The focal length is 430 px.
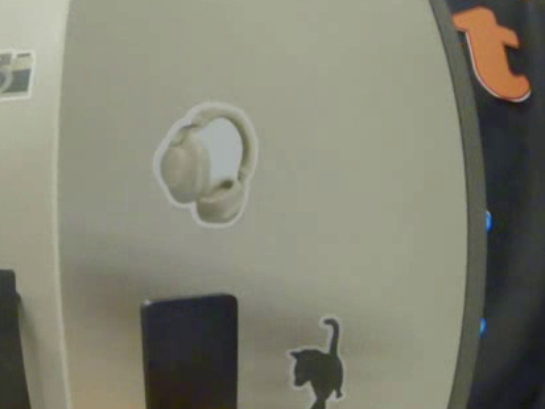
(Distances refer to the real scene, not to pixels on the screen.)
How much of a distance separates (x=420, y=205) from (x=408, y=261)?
0.03 meters

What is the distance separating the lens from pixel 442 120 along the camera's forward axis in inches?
8.97

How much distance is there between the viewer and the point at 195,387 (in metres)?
0.12

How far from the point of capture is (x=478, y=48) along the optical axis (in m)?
0.85

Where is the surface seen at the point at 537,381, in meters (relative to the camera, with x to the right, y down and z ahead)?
(0.719, 0.474, 0.855)

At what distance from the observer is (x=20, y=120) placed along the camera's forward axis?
18.8cm

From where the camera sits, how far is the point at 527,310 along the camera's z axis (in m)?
0.84

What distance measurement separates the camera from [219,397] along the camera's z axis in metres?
0.12

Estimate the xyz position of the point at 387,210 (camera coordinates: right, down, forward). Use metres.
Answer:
(0.058, 0.002, 0.208)

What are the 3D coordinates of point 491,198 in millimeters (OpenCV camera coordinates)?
(475, -28, 832)

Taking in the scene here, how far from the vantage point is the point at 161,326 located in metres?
0.12

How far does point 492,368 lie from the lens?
0.83 meters

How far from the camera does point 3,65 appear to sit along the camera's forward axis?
0.19m
